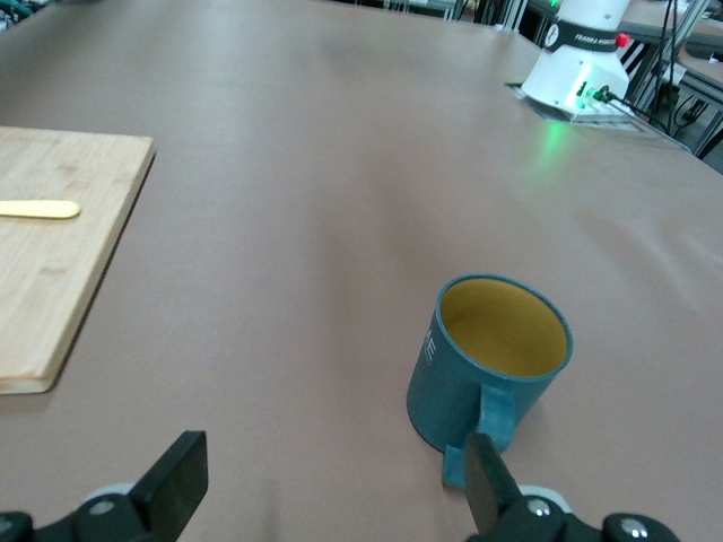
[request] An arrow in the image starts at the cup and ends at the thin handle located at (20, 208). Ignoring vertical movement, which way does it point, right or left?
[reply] left
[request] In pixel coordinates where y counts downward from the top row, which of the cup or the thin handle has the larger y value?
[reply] the cup
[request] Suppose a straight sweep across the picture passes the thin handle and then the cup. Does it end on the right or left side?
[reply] right
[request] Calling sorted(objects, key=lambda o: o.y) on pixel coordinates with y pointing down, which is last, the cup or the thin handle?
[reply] the cup
